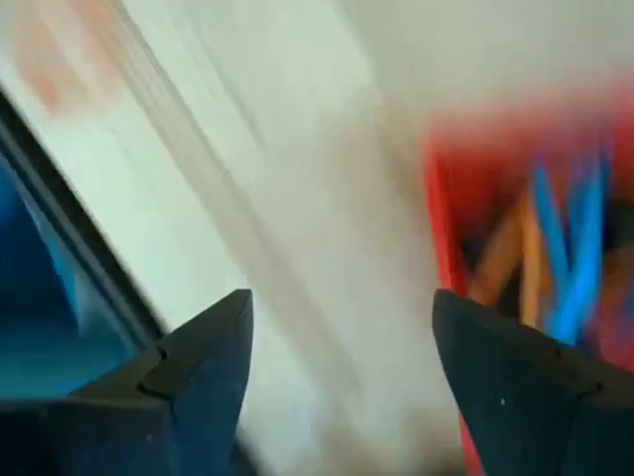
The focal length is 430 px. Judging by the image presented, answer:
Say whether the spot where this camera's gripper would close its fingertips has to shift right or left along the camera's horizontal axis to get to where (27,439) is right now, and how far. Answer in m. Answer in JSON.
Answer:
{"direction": "left", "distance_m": 0.032}

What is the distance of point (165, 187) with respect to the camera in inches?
9.57

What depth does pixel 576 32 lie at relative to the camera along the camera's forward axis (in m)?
0.19

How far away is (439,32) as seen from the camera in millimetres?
199

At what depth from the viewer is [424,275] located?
0.23m

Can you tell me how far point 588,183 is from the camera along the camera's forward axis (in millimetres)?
176

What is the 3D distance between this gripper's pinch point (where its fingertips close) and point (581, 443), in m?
0.06

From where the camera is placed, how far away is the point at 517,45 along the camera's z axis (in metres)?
0.20

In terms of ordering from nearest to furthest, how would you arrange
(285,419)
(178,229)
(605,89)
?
1. (605,89)
2. (178,229)
3. (285,419)

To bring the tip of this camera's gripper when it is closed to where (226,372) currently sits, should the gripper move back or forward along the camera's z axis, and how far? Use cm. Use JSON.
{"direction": "back", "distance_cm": 2.8}

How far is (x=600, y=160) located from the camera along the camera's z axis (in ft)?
0.60

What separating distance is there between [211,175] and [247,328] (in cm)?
15.5

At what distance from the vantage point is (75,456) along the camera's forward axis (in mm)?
37

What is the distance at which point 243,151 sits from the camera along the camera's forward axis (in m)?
0.23

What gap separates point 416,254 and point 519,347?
0.16m

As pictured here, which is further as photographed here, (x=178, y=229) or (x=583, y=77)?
(x=178, y=229)

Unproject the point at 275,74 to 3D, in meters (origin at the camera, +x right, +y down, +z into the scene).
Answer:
(-0.021, -0.083, 0.216)

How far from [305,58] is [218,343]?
17.4cm

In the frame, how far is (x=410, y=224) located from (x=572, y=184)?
75 millimetres

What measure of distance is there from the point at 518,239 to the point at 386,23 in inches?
4.59

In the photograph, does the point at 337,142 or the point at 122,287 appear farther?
the point at 122,287

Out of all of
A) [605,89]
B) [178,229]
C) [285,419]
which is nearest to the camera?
[605,89]

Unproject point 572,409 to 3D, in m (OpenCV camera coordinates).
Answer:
(0.036, 0.024, 0.061)

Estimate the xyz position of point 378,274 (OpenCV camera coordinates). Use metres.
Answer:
(0.033, 0.020, 0.235)

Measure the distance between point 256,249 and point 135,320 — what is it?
0.310ft

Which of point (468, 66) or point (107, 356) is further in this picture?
point (107, 356)

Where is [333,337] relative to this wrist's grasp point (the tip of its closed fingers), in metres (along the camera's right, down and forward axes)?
(0.001, 0.040, 0.141)
